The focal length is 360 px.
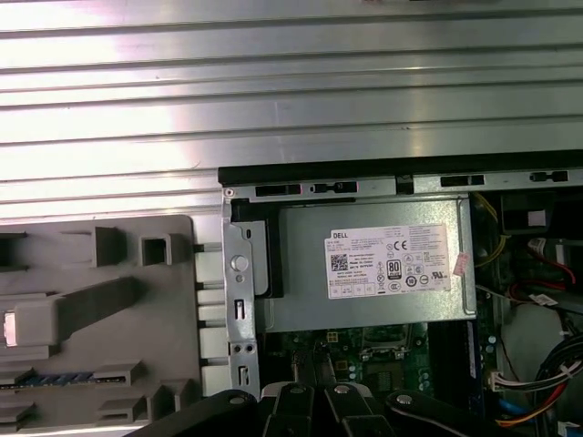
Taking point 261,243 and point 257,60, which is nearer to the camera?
point 261,243

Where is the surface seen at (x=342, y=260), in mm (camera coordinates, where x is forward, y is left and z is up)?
(223, -31, -23)

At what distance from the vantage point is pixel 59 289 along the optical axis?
0.37 metres

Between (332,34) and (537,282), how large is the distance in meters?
0.32

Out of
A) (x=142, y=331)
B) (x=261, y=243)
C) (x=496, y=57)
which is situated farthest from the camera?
(x=496, y=57)

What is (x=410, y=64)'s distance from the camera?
392 mm

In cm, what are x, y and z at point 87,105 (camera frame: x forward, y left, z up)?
(38.2, 21.8, 12.6)

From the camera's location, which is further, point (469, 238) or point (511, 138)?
point (511, 138)

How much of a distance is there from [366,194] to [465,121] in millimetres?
246

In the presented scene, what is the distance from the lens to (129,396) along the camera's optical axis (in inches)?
14.32

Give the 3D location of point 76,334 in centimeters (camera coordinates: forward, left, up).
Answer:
(36.6, 22.2, -11.5)

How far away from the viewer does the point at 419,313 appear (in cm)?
22.4

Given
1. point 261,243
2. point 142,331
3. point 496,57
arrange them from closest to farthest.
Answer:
point 261,243, point 142,331, point 496,57

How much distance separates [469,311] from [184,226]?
275mm

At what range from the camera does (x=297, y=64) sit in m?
0.39

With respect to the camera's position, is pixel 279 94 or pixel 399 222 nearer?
pixel 399 222

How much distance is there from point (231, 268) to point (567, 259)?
359 mm

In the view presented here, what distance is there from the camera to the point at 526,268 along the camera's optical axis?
1.180 ft

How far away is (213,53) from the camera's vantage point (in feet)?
1.27

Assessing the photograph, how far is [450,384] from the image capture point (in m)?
0.36

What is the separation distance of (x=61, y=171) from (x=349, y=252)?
32.9 cm

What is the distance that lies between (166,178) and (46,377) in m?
0.23

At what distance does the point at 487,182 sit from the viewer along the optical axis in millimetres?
217
